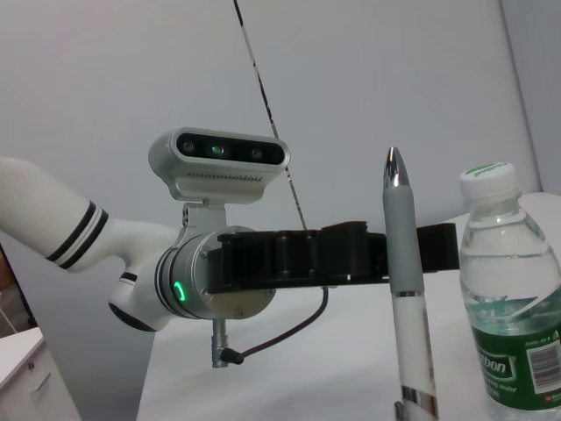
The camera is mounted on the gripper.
The camera's distance to pixel (x=173, y=116) comes out to 30.1 inches.
The image puts pixel (x=71, y=352) at a depth of 32.8 inches.
By my estimate, pixel (x=78, y=140) is 30.1 inches from the camera.
From where the picture was taken, pixel (x=520, y=281) is about 12.4 inches away.
